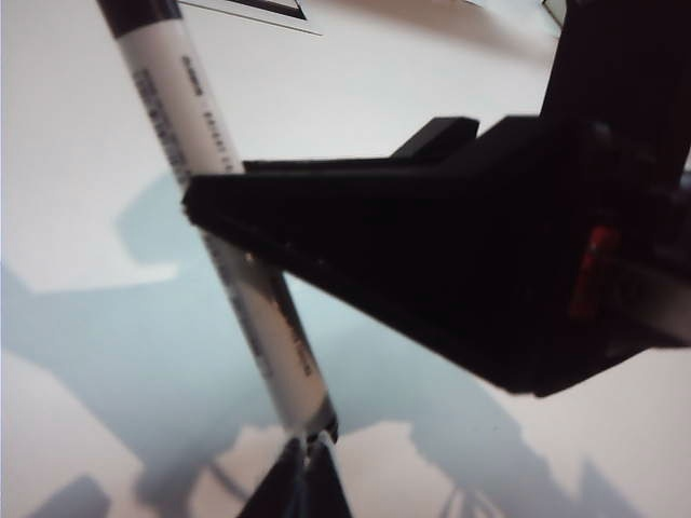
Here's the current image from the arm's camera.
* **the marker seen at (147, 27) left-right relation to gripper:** Left
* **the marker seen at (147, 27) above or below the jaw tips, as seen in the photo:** Above
